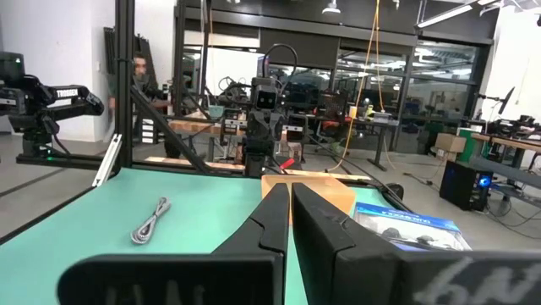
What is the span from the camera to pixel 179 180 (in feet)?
2.333

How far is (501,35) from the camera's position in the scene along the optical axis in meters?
4.317

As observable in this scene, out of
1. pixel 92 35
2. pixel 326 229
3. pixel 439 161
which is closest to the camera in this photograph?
pixel 326 229

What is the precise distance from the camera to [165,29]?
377.4cm

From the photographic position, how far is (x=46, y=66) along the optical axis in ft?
10.906

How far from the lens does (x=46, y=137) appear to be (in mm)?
752

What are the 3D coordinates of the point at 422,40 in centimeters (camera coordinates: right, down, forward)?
(257.4, -184.8, 455.7)

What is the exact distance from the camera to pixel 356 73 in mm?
4493

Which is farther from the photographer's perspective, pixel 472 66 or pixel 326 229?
pixel 472 66

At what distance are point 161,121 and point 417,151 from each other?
17.196 ft

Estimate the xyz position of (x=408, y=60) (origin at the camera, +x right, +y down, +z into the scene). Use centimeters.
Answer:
(232.1, -149.2, 451.5)

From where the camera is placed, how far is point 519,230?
2.494 metres

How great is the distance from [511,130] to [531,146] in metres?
0.568

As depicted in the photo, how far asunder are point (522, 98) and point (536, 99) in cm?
17.8

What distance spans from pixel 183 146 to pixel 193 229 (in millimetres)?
309

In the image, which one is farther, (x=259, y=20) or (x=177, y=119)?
(x=259, y=20)

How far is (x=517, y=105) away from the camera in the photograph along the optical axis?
3.638 m
